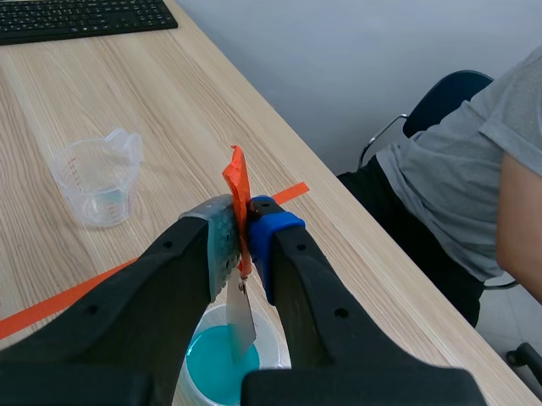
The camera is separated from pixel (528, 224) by 50.6 centimeters.
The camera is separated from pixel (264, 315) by 41.9 centimeters.
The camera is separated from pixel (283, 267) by 9.2 centimeters.
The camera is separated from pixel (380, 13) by 79.1 centimeters.
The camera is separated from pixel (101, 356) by 5.9 centimeters.
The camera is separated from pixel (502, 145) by 52.2 centimeters.
